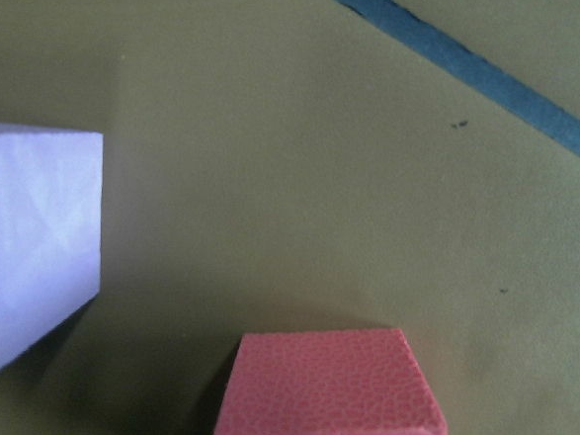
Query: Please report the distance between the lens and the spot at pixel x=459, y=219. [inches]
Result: around 6.5 in
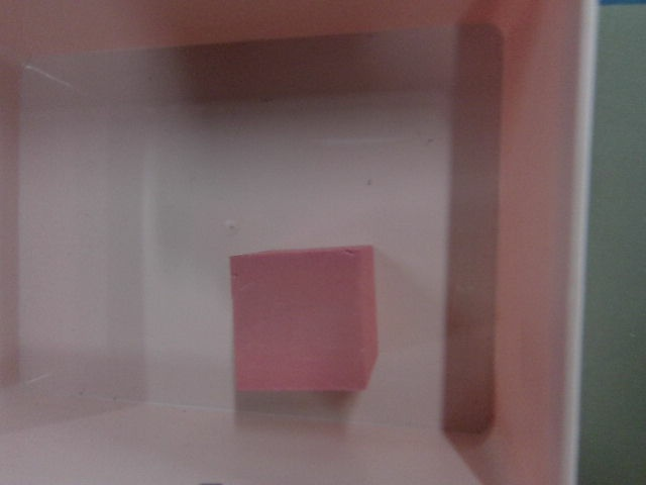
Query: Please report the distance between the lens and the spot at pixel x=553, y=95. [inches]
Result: around 6.7 in
